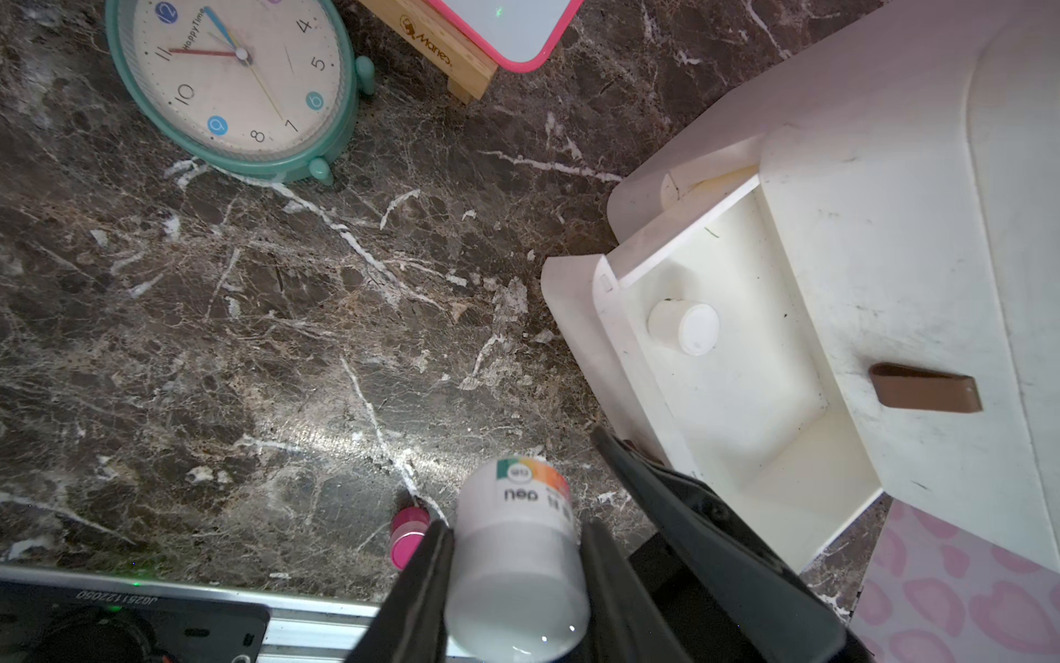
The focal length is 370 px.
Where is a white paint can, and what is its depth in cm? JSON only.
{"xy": [517, 573], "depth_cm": 6.9}
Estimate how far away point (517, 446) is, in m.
0.343
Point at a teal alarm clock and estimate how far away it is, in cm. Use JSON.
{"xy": [234, 86], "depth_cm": 22.3}
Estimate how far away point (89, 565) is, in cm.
25.8
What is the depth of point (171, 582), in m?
0.275
